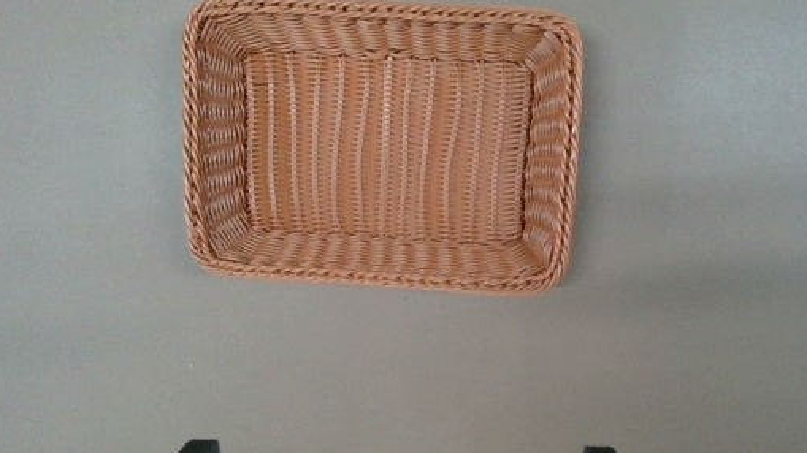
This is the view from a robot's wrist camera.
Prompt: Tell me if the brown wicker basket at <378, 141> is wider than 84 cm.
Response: No.

